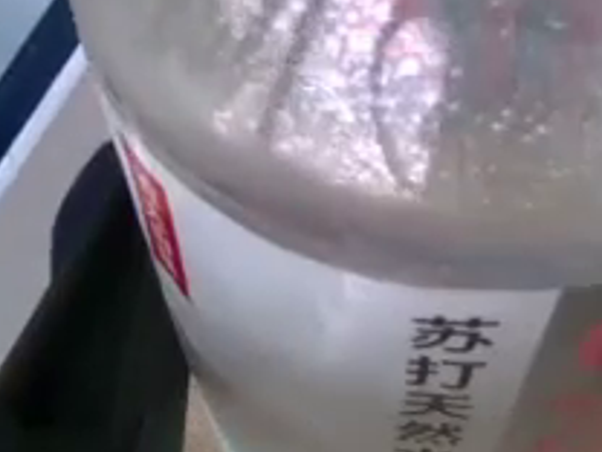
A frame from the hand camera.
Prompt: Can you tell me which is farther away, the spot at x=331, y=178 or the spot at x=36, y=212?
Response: the spot at x=36, y=212

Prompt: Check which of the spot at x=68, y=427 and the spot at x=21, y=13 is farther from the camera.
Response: the spot at x=21, y=13

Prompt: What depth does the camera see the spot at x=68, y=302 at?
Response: 9.7 centimeters

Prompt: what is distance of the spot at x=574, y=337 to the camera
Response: 7.1 centimeters

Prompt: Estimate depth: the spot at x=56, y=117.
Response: 20.8 centimeters

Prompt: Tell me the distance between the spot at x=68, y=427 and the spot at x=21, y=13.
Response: 13.6 centimeters

